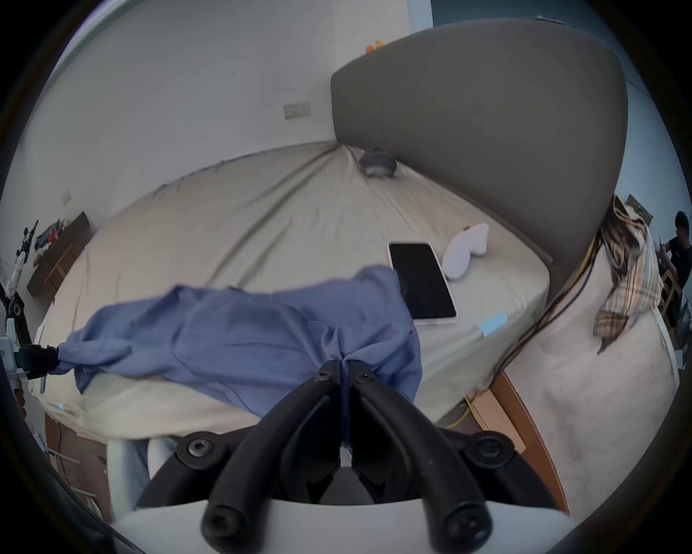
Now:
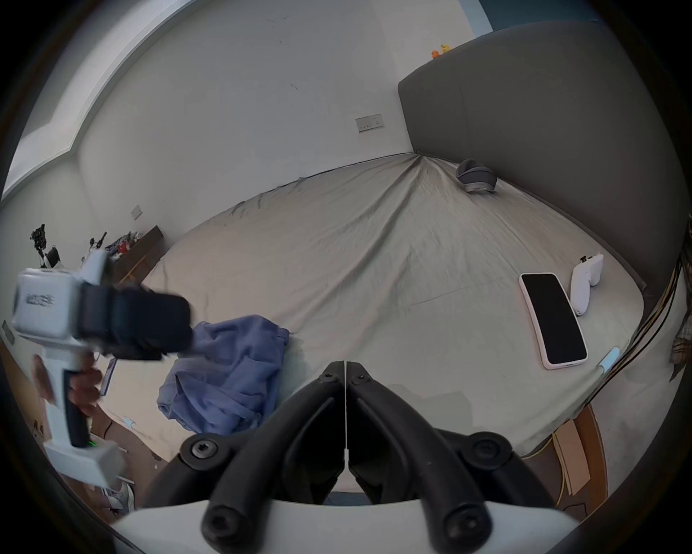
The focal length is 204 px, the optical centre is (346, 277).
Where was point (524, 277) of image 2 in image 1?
[392, 245]
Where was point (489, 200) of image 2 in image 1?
[385, 183]
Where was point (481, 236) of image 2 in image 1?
[361, 211]
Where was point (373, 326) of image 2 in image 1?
[238, 288]
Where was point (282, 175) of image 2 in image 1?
[205, 158]
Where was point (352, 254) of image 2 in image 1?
[239, 229]
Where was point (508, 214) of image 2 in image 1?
[398, 194]
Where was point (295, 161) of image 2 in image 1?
[219, 144]
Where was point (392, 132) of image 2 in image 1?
[318, 121]
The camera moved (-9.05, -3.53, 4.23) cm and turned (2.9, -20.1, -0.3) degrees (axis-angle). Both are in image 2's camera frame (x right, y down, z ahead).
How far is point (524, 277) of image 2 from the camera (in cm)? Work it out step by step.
Same point in image 1: (392, 245)
Lens distortion: too large to triangulate
Depth by eye ≈ 23.3 cm
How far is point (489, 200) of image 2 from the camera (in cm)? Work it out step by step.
Same point in image 1: (385, 183)
Lens distortion: too large to triangulate
Depth by eye ≈ 43.0 cm
